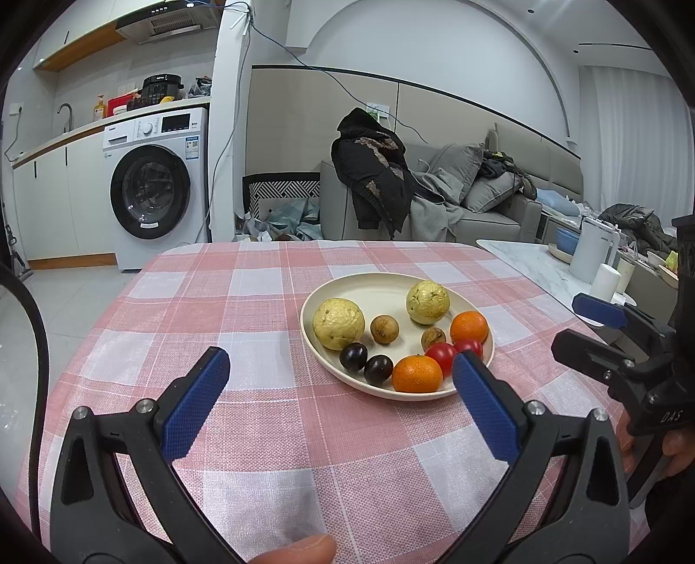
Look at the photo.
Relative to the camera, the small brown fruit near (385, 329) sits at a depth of 25 centimetres.
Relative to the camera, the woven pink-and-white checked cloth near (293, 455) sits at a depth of 15 centimetres.
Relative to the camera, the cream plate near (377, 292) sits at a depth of 34 centimetres.
